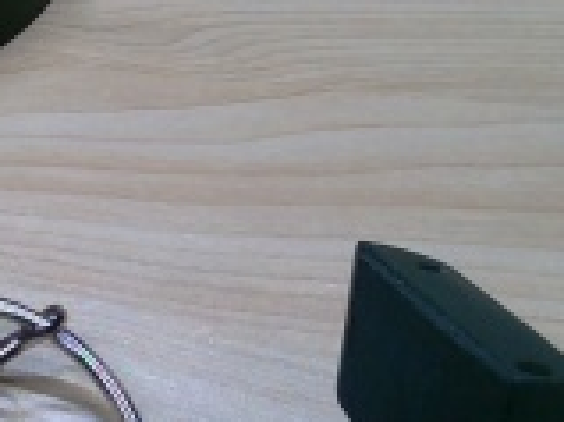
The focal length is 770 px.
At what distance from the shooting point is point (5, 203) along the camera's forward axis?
0.603 feet

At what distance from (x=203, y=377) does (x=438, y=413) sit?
74mm

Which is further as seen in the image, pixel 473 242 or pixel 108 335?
pixel 473 242

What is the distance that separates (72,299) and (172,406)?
0.035m

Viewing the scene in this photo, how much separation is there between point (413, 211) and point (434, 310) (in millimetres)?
98

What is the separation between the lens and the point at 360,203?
0.611 ft

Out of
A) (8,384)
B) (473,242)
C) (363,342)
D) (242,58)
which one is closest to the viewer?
(363,342)

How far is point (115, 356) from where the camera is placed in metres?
0.153

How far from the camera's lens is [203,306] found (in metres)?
0.163

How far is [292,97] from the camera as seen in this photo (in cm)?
21.5

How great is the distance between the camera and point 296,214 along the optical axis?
0.183 metres

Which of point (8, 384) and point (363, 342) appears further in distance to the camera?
point (8, 384)

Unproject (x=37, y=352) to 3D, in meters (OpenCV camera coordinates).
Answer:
(-0.050, 0.029, 0.152)

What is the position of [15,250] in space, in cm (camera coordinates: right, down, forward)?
(-6.2, 0.9, 17.3)

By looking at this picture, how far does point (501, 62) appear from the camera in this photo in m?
0.226

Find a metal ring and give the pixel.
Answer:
(125, 416)

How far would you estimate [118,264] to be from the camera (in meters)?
0.171

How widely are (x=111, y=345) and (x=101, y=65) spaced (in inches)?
4.03
